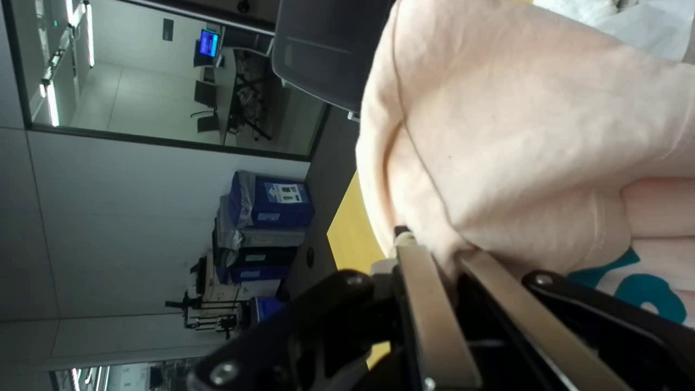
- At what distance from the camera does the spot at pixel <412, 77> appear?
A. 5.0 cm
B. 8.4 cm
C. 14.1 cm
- C. 14.1 cm
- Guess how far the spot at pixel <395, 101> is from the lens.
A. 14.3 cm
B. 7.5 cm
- A. 14.3 cm
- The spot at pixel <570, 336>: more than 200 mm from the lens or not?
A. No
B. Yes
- A. No
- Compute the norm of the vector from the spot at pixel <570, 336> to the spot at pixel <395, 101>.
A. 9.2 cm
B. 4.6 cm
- A. 9.2 cm
